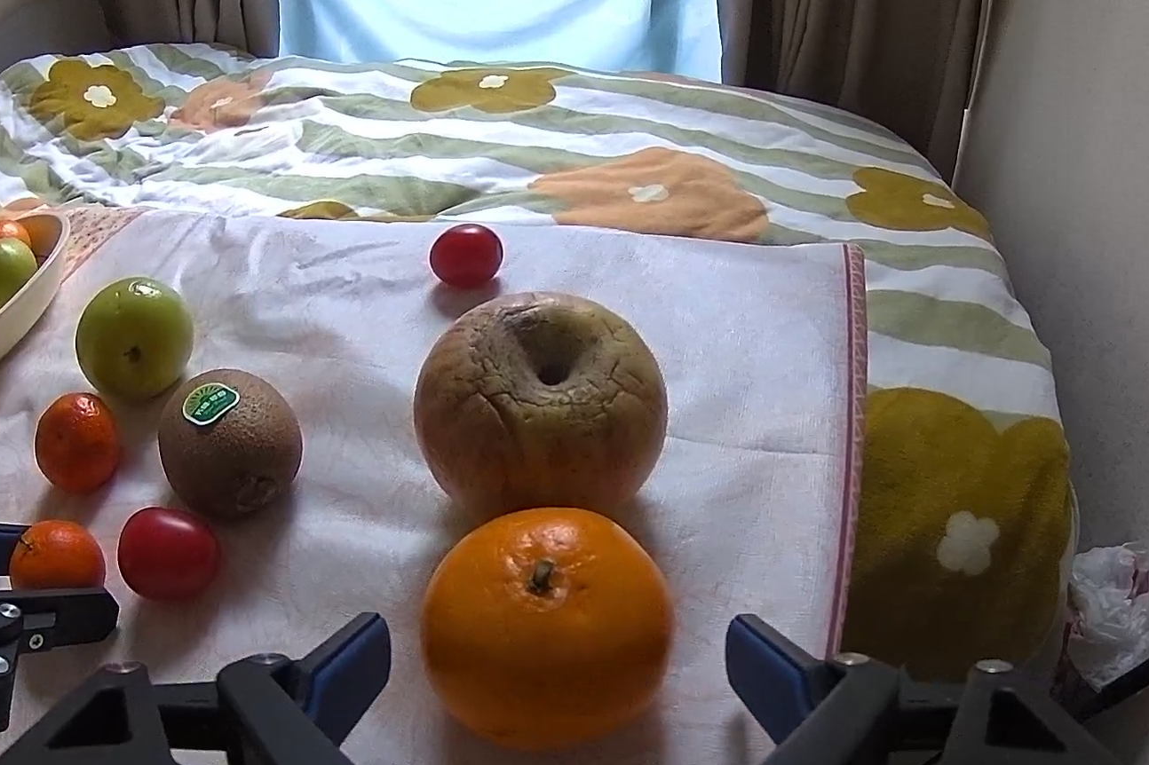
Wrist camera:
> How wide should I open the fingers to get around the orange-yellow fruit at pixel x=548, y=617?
My estimate is 5.1 centimeters.
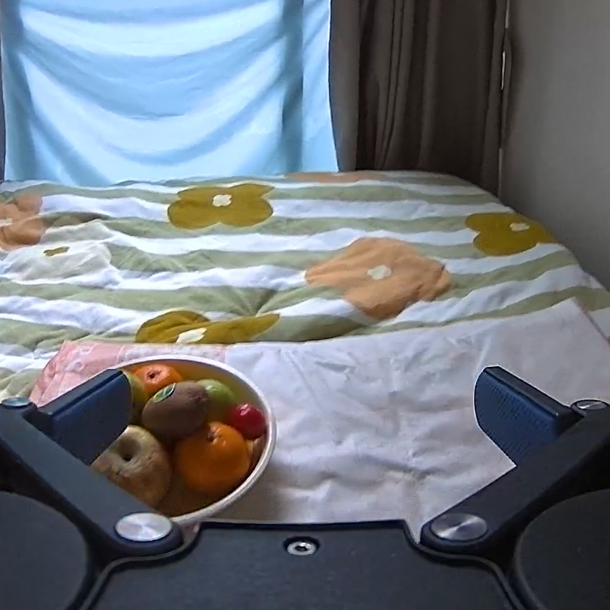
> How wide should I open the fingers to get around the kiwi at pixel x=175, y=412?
My estimate is 4.1 centimeters.
